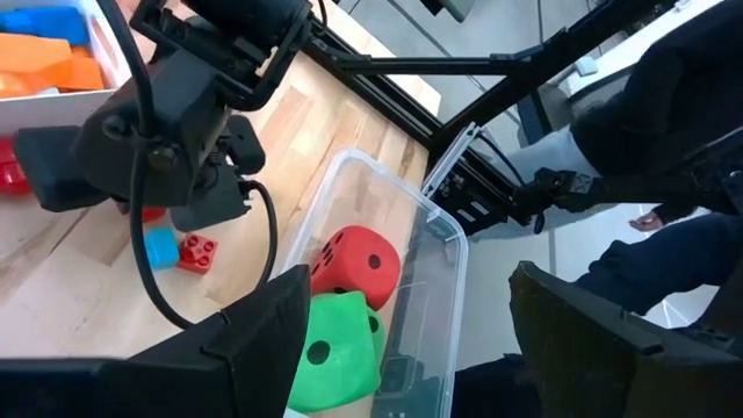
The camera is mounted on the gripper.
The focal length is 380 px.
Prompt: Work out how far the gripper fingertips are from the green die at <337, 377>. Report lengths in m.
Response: Looks like 0.201 metres.

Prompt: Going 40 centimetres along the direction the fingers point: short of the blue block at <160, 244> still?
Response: nope

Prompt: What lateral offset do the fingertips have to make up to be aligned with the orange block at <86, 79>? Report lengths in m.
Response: My estimate is 0.291 metres to the left.

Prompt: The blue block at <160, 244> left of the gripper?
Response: yep

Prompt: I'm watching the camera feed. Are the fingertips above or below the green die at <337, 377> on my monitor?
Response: In the shot, the fingertips are above the green die at <337, 377>.

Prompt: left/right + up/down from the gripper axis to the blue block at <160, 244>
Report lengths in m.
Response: Go 0.211 metres to the left and 0.092 metres down.

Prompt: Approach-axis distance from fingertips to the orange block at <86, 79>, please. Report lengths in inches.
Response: Close to 11.3 inches.

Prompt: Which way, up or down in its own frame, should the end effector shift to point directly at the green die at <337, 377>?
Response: In the tool frame, the vertical direction toward the green die at <337, 377> is down.

